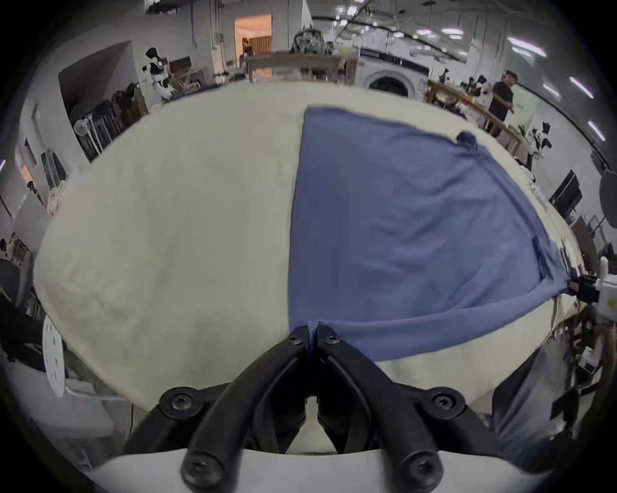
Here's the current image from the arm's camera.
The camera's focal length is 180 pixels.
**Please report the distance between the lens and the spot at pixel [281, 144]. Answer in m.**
About 0.26 m.

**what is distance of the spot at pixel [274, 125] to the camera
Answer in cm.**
About 29 cm.

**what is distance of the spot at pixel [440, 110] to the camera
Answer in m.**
About 0.68 m.

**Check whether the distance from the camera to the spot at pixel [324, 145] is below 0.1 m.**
No.

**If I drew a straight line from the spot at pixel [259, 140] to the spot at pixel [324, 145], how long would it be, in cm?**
About 11 cm.

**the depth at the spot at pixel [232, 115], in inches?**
About 13 in.

